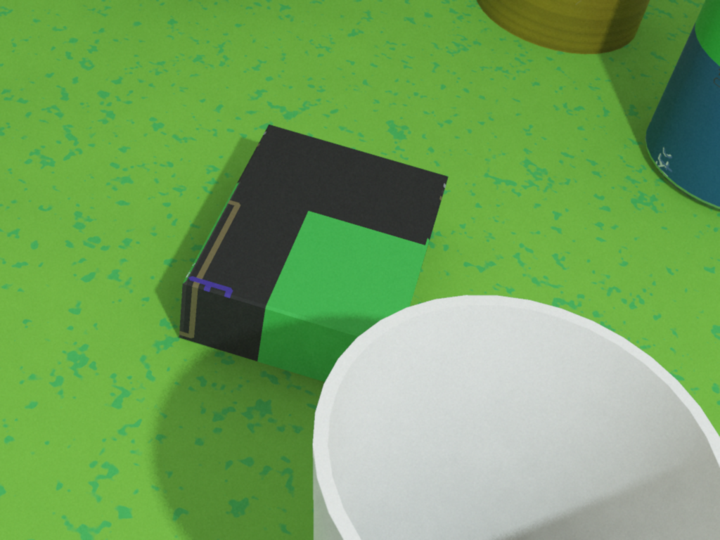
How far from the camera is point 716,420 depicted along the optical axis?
358 millimetres

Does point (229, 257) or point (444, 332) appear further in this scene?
point (229, 257)

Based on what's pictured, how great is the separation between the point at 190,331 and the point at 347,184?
0.257ft

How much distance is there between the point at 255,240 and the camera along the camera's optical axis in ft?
1.125

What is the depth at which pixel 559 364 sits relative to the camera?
24.9 centimetres

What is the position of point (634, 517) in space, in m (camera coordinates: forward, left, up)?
(0.245, -0.065, -0.059)

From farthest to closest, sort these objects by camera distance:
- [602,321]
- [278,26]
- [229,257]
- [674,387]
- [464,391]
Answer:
1. [278,26]
2. [602,321]
3. [229,257]
4. [464,391]
5. [674,387]

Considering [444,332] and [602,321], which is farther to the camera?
[602,321]

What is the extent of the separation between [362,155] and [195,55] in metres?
0.117

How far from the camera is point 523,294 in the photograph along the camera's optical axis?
38.6 centimetres

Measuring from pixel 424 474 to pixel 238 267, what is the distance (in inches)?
3.85

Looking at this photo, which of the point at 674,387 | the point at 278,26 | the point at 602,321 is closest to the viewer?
the point at 674,387

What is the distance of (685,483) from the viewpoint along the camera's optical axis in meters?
0.229

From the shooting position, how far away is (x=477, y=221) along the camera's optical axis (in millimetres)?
411

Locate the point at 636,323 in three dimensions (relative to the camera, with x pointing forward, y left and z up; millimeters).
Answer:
(385, -103, -20)

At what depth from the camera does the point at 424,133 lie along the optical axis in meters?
0.446

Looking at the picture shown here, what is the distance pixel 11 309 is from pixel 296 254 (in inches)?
3.76

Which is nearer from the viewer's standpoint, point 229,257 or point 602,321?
point 229,257

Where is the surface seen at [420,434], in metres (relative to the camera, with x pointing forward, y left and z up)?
(0.264, -0.015, -0.042)

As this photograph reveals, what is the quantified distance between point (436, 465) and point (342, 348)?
65 mm

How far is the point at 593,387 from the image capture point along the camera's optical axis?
24.8 cm

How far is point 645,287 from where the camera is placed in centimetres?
40.0
